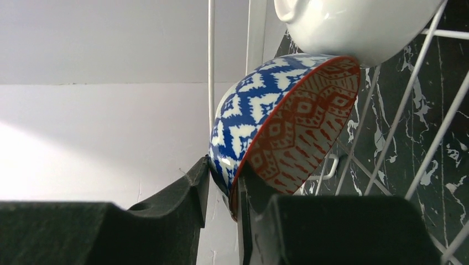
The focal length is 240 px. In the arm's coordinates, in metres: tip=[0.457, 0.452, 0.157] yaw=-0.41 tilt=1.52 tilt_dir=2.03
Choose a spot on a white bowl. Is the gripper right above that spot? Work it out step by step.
White bowl: at (360, 28)
Spot straight below the gripper: (424, 157)
Offset right in the image ≈ 0.034 m (measured in the arm's xy plane; from this camera angle, the point appears left of the landing spot)
Offset up in the image ≈ 0.072 m
Image right, in the arm's axes = (cos(yaw), sin(yaw)) = (cos(-0.41), sin(-0.41)) = (0.917, -0.399)
Image up, in the arm's axes = (-sin(yaw), cos(yaw)) = (0.399, 0.917)
Move = offset right × image right + offset up × image up = 0.034 × (0.917, -0.399) + 0.072 × (0.399, 0.917) = (0.060, 0.052) m
Goal = tip + move = (0.457, 0.452) + (0.060, 0.052) = (0.517, 0.504) m
Distance to move = √(0.060² + 0.052²) = 0.079 m
Lined up (within 0.02 m)? 0.079 ≥ 0.02, so no
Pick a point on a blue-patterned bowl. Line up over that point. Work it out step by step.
Blue-patterned bowl: at (290, 125)
Spot straight below the gripper: (424, 157)
Offset right in the image ≈ -0.021 m
Offset up in the image ≈ 0.020 m
Image right, in the arm's axes = (cos(yaw), sin(yaw)) = (cos(-0.41), sin(-0.41)) = (0.917, -0.399)
Image up, in the arm's axes = (-sin(yaw), cos(yaw)) = (0.399, 0.917)
Move = offset right × image right + offset up × image up = -0.021 × (0.917, -0.399) + 0.020 × (0.399, 0.917) = (-0.011, 0.027) m
Goal = tip + move = (0.457, 0.452) + (-0.011, 0.027) = (0.446, 0.479) m
Distance to move = √((-0.011)² + 0.027²) = 0.029 m
Lined up to begin with (within 0.02 m)? 0.029 ≥ 0.02, so no
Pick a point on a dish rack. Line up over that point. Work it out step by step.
Dish rack: at (256, 42)
Spot straight below the gripper: (424, 157)
Offset right in the image ≈ -0.065 m
Offset up in the image ≈ 0.085 m
Image right, in the arm's axes = (cos(yaw), sin(yaw)) = (cos(-0.41), sin(-0.41)) = (0.917, -0.399)
Image up, in the arm's axes = (-sin(yaw), cos(yaw)) = (0.399, 0.917)
Move = offset right × image right + offset up × image up = -0.065 × (0.917, -0.399) + 0.085 × (0.399, 0.917) = (-0.026, 0.104) m
Goal = tip + move = (0.457, 0.452) + (-0.026, 0.104) = (0.431, 0.556) m
Distance to move = √((-0.026)² + 0.104²) = 0.107 m
Lined up to begin with (within 0.02 m)? 0.107 ≥ 0.02, so no
